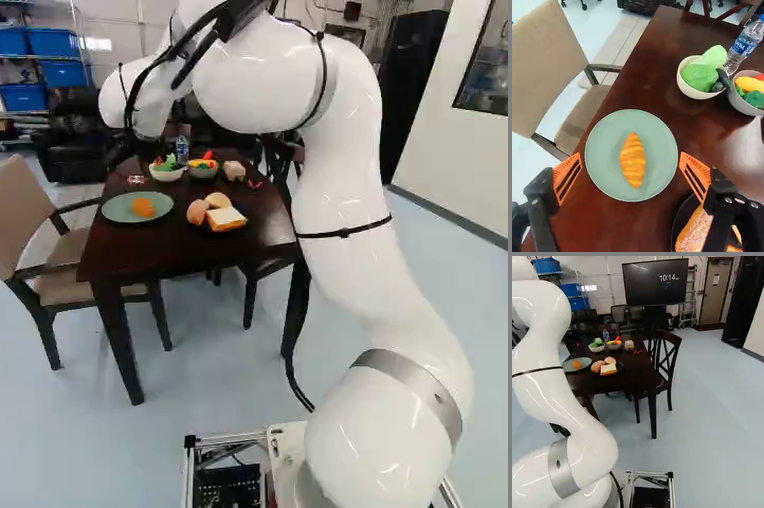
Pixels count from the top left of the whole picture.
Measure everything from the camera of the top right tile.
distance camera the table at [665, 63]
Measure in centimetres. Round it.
54 cm or so.

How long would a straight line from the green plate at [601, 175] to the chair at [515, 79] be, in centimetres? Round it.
It comes to 46 cm.

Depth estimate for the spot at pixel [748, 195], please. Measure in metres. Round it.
Somewhere near 0.34 m.

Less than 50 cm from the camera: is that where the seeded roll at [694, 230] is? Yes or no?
yes

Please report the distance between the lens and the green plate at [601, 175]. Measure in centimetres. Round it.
32 cm, roughly.

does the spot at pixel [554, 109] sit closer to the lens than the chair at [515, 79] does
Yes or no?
no

